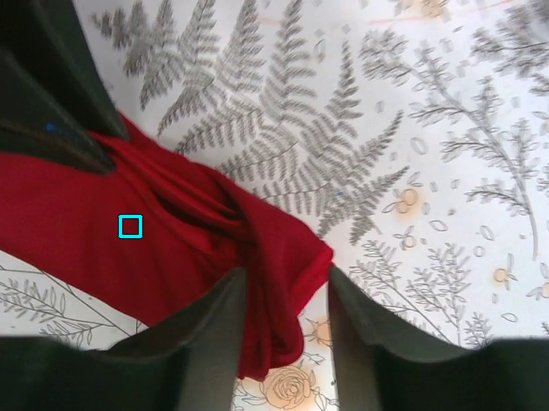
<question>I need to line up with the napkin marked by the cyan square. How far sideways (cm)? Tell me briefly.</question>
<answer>Probably 6.9 centimetres left.</answer>
